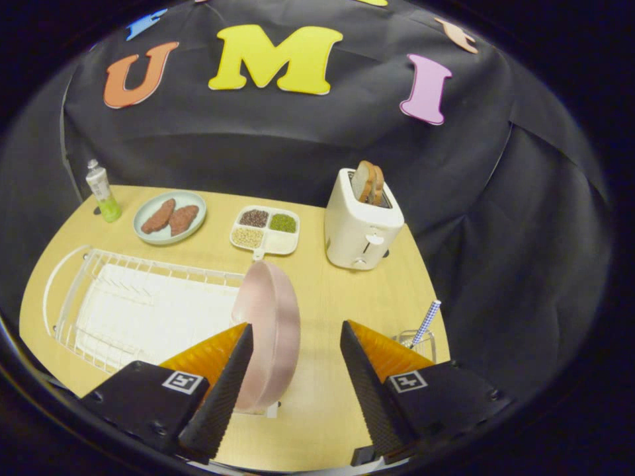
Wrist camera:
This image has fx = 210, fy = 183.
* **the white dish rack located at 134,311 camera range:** 10.0 inches
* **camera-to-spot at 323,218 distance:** 24.7 inches
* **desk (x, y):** 332,291
